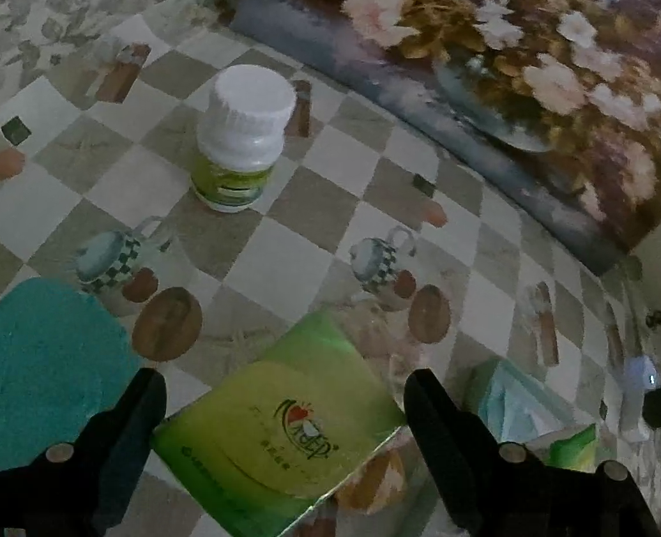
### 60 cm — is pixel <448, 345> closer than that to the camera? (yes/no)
Yes

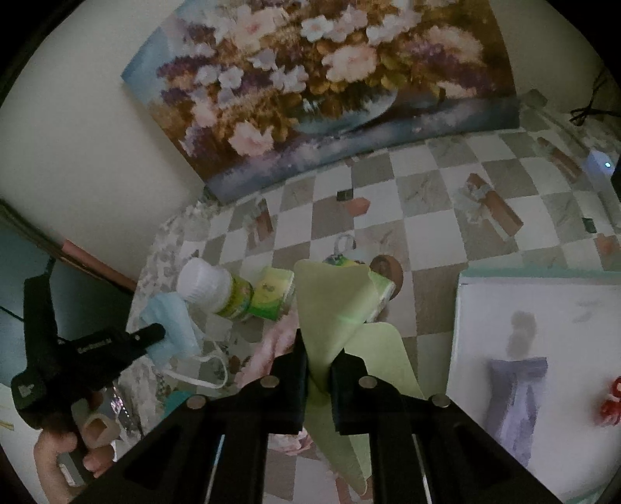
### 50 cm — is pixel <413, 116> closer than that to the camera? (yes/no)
Yes

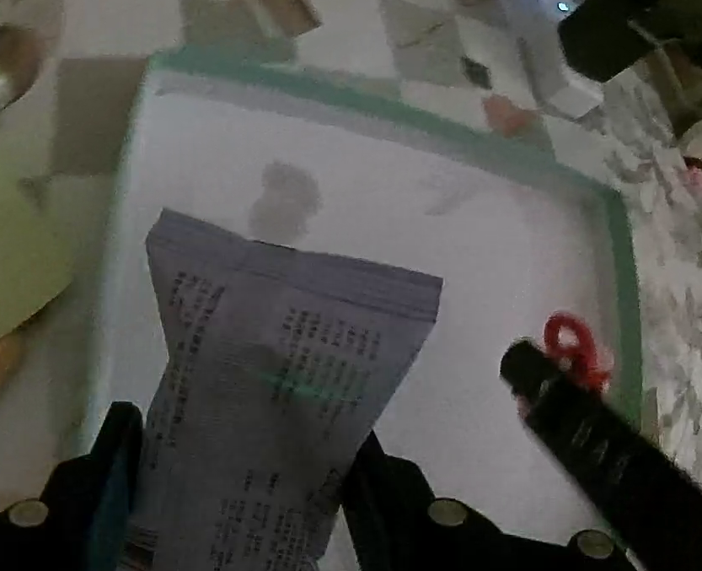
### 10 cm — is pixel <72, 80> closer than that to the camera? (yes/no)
No

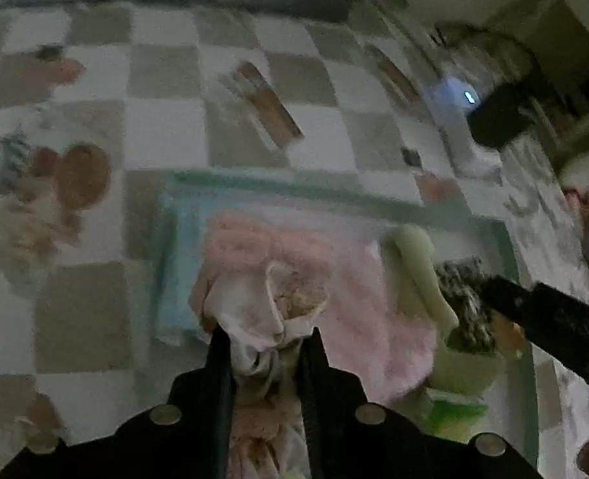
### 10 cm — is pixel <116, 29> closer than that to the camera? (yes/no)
No

